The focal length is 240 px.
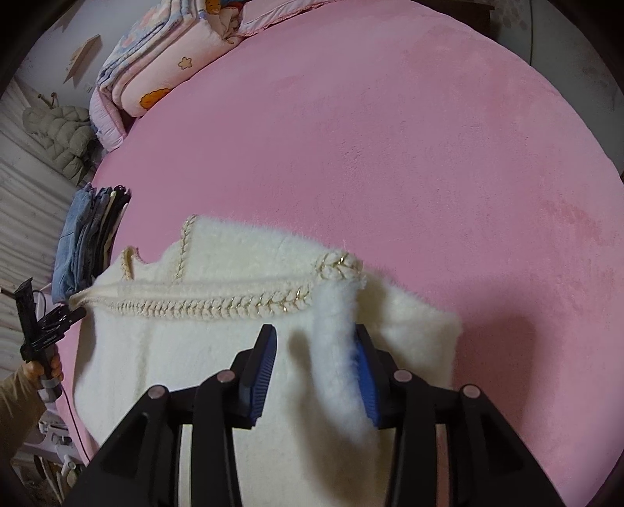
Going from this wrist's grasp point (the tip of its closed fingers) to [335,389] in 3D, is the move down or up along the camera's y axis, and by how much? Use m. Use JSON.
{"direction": "down", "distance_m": 0.024}

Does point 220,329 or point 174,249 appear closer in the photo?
point 220,329

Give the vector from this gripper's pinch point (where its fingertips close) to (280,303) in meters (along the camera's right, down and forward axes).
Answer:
(-0.022, -0.015, 0.022)

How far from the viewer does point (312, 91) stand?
26.0 cm

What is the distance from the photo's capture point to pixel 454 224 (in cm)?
13.9

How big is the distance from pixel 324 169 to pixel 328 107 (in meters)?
0.105

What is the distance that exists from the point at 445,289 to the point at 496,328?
42 millimetres

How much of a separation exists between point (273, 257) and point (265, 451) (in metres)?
0.139

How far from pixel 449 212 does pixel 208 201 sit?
0.249m

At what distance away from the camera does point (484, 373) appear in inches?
3.97

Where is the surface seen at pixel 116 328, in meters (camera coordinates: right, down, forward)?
(-0.277, 0.084, 0.245)

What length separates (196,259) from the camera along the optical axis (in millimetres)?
205

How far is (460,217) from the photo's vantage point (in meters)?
0.139

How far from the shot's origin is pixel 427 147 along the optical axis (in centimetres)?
16.7

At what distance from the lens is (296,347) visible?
0.139 m

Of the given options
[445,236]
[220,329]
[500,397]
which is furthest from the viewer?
[220,329]

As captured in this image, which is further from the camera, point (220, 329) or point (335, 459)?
point (220, 329)

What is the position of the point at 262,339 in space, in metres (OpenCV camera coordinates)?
(-0.023, 0.032, 0.102)

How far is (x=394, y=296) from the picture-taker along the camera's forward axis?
0.137 meters

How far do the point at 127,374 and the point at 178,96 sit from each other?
87.8 cm

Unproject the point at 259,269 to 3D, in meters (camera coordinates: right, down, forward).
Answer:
(-0.039, 0.001, 0.173)

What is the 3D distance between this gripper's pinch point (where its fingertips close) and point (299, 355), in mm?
19

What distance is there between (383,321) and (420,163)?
0.127m

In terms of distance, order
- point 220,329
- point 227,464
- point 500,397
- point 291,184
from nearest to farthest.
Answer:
point 227,464 < point 500,397 < point 220,329 < point 291,184

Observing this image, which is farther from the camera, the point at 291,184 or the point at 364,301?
the point at 291,184

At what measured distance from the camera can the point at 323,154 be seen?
20.8 centimetres

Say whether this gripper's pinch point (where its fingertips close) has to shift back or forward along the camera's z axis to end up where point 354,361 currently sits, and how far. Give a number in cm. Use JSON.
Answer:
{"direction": "back", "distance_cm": 2.3}
